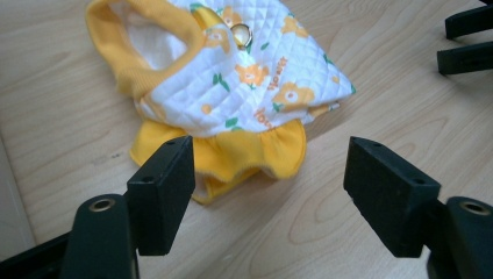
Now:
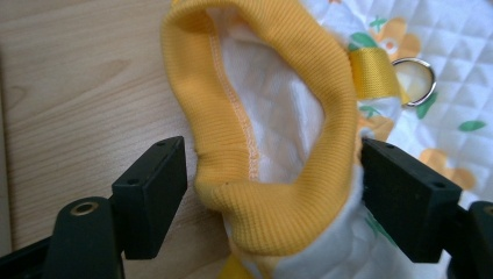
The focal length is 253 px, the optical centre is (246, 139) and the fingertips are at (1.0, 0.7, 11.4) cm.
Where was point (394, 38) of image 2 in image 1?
[229, 17]
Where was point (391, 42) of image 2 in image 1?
[228, 19]
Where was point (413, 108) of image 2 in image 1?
[244, 48]
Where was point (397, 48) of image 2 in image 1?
[231, 21]
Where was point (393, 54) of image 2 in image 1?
[230, 25]
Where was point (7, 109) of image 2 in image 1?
out of view
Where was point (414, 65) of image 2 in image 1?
[241, 27]
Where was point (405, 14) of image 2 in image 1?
[229, 3]
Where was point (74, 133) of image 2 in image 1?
[37, 93]
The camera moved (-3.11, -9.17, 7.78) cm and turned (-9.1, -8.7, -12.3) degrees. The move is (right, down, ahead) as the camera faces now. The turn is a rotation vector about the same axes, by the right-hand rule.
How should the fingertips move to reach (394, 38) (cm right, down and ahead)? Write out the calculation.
Same point in image 1: (229, 17)
Lens distortion: small
Corrected for the turn = (229, 17) rotated by (9.1, 8.7, 12.3) degrees = (301, -35)
Disparity in x = 301 − 394 = -93 px
Pixels from centre = 301 − 246 = 55 px
Depth = (focal length × move right − pixels from centre × move ahead) / disparity = (253 × (-3.11) − 55 × 7.78) / (-93) = (-786.83 − 427.9) / (-93) = -1214.73 / (-93) = 13.1 cm
Right of the camera = (x − centre x) × depth / focal length = (394 − 246) × 13.1 / 253 = 7.7 cm
Down from the camera = (y − centre y) × depth / focal length = (38 − 139) × 13.1 / 253 = -5.2 cm
Offset = (right, down, depth) − fingertips = (7.7, -5.2, 13.1) − (1.0, 0.7, 11.4) = (6.7, -5.9, 1.7) cm
If I closed now, would that point be between the fingertips? no
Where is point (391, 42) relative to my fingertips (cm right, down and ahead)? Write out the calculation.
Same point in image 1: (228, 19)
Lens distortion: small
Corrected for the turn = (228, 19) rotated by (9.1, 8.7, 12.3) degrees = (300, -33)
Disparity in x = 300 − 391 = -91 px
Pixels from centre = 300 − 246 = 54 px
Depth = (focal length × move right − pixels from centre × move ahead) / disparity = (253 × (-3.11) − 54 × 7.78) / (-91) = (-786.83 − 420.12) / (-91) = -1206.95 / (-91) = 13.3 cm
Right of the camera = (x − centre x) × depth / focal length = (391 − 246) × 13.3 / 253 = 7.6 cm
Down from the camera = (y − centre y) × depth / focal length = (42 − 139) × 13.3 / 253 = -5.1 cm
Offset = (right, down, depth) − fingertips = (7.6, -5.1, 13.3) − (1.0, 0.7, 11.4) = (6.6, -5.8, 1.9) cm
If I closed now, would that point be between the fingertips? no
